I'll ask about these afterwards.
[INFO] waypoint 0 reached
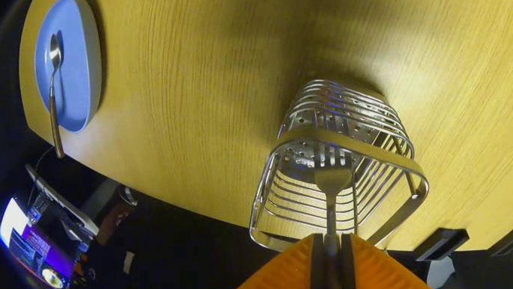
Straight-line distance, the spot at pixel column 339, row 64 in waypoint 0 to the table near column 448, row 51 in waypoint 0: 8 centimeters.
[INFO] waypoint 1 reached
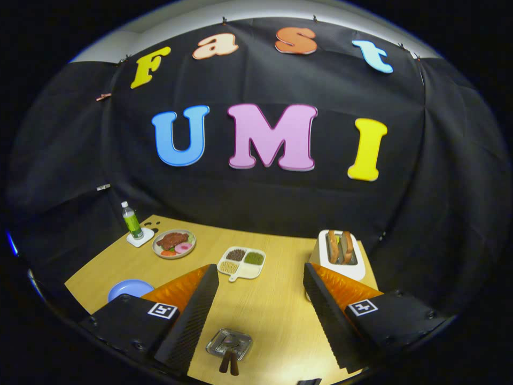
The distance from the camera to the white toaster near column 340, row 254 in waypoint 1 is 40 centimeters.
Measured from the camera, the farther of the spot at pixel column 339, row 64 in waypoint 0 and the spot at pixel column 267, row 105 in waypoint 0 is the spot at pixel column 267, row 105 in waypoint 0.
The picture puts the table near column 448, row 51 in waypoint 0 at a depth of 12 centimeters.
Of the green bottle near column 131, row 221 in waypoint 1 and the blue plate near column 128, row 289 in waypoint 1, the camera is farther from the green bottle.
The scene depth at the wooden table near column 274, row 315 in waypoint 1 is 36 centimeters.
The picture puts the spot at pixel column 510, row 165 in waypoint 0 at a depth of 15 centimeters.
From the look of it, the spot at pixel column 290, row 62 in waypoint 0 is 17 centimeters from the camera.
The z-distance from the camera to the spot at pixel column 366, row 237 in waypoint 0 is 27 centimeters.
